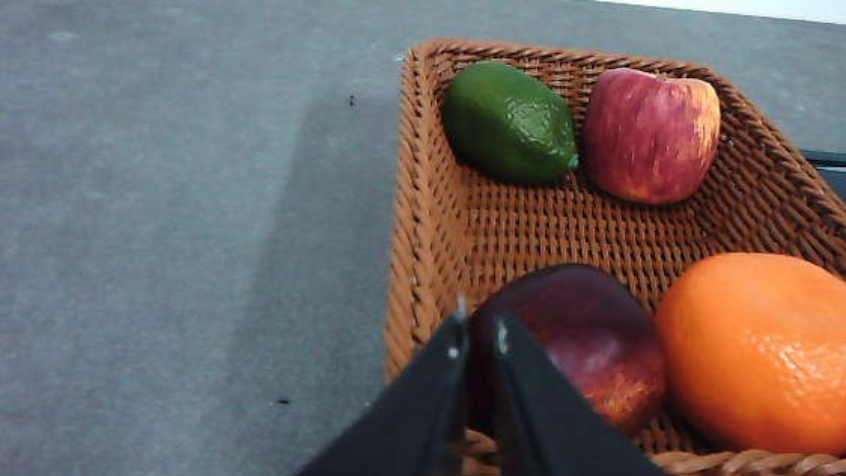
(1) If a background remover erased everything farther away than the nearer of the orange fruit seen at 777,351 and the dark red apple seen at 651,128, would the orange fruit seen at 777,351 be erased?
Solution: no
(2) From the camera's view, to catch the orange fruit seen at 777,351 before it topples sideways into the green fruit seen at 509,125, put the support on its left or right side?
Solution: left
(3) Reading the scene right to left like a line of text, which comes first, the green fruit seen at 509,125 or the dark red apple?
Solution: the dark red apple
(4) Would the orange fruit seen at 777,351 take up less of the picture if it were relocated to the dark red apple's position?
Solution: yes
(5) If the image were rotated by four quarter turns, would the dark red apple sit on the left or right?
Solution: right
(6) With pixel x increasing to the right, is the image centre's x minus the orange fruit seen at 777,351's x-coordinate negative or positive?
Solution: negative
